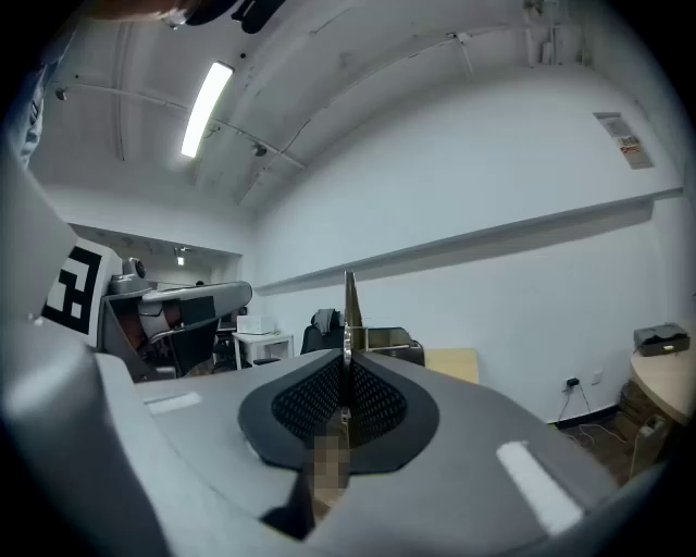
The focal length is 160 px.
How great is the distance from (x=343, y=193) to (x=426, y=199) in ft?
2.951

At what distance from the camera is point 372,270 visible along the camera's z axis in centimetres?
151.2

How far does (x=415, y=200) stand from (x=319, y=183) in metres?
1.337

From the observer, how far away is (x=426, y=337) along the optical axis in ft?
3.741

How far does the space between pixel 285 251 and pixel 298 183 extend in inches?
43.01

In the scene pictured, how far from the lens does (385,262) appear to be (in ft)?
4.727

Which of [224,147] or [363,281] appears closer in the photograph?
[363,281]

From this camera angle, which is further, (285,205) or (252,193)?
(252,193)

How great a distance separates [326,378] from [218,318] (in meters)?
0.120

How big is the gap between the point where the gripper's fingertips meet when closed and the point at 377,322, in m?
1.377

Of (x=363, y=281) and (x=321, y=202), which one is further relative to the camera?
(x=321, y=202)

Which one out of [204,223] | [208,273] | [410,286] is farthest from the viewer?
[208,273]

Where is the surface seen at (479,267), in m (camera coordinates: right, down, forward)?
(0.915, -0.053, 0.977)

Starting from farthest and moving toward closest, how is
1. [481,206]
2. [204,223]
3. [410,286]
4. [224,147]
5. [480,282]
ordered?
[204,223]
[224,147]
[410,286]
[480,282]
[481,206]

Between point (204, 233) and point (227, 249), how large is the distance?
0.531 meters

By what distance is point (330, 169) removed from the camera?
1850 millimetres

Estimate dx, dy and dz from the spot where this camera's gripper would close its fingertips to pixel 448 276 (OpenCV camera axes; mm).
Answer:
(745, -37, 999)

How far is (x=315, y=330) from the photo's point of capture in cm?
161.2

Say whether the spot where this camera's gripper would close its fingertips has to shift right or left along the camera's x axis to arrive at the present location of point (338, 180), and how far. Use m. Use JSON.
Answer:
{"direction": "left", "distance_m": 0.105}

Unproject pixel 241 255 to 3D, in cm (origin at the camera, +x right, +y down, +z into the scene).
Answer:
(-212.2, -39.0, 293.3)

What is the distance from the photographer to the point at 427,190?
109.7 centimetres

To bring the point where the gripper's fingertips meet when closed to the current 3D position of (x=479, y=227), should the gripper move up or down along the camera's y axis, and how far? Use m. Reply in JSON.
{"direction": "up", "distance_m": 0.350}

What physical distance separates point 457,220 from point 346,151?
1548 mm

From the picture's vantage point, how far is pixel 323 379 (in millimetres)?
82

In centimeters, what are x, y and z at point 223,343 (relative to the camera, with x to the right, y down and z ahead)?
(-224.1, 123.0, 240.7)

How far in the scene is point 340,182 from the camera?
1689 millimetres

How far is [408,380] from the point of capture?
6.9 cm
